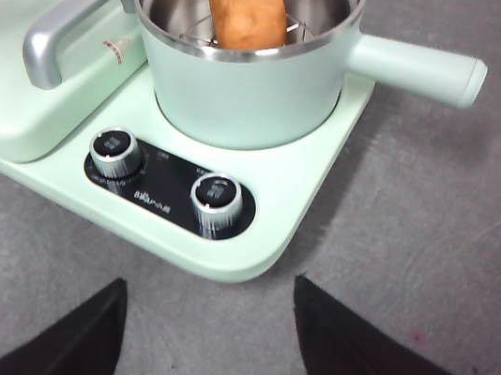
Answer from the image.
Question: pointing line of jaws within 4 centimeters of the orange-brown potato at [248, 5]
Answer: nope

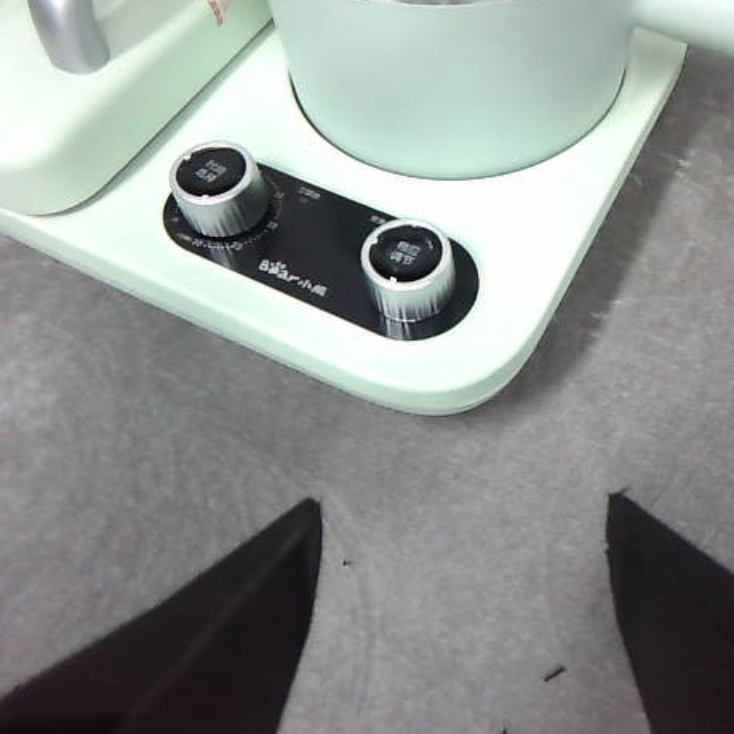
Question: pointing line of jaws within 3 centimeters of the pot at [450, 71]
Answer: nope

